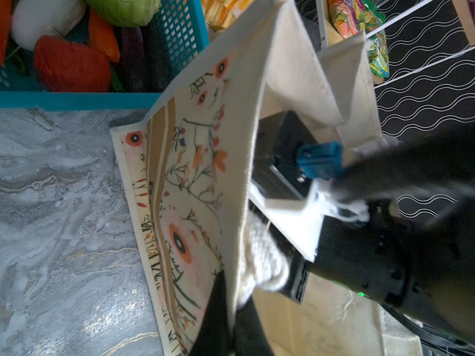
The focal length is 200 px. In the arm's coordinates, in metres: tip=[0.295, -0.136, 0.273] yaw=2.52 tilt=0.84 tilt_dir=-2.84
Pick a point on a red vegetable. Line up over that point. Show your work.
Red vegetable: at (72, 67)
Going straight down, the gripper lands at: (195, 265)
Gap right in the picture ≈ -0.088 m
Gap up in the picture ≈ 0.181 m
Picture right, in the arm's axes = (cos(yaw), sin(yaw)) = (cos(2.52), sin(2.52)) = (-0.813, 0.582)
Picture up, in the arm's axes = (-sin(yaw), cos(yaw)) = (-0.582, -0.813)
Move = gap right * picture right + gap up * picture up = -0.088 * (-0.813, 0.582) + 0.181 * (-0.582, -0.813) = (-0.034, -0.198) m
Target = tip + move = (0.295, -0.136) + (-0.034, -0.198) = (0.261, -0.334) m
Distance to move = sqrt((-0.034)^2 + (-0.198)^2) = 0.201 m
Lined up before moving (within 0.02 m)? 0.201 >= 0.02, so no
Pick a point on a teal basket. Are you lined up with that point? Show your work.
Teal basket: at (185, 39)
Going straight down, the gripper lands at: (195, 265)
Gap right in the picture ≈ 0.041 m (measured in the arm's xy plane; from this camera angle, the point appears left of the landing spot)
Gap up in the picture ≈ 0.274 m
Picture right, in the arm's axes = (cos(yaw), sin(yaw)) = (cos(2.52), sin(2.52)) = (-0.813, 0.582)
Picture up, in the arm's axes = (-sin(yaw), cos(yaw)) = (-0.582, -0.813)
Move = gap right * picture right + gap up * picture up = 0.041 * (-0.813, 0.582) + 0.274 * (-0.582, -0.813) = (-0.193, -0.199) m
Target = tip + move = (0.295, -0.136) + (-0.193, -0.199) = (0.102, -0.335) m
Distance to move = sqrt((-0.193)^2 + (-0.199)^2) = 0.277 m
Lined up (within 0.02 m)? 0.277 >= 0.02, so no
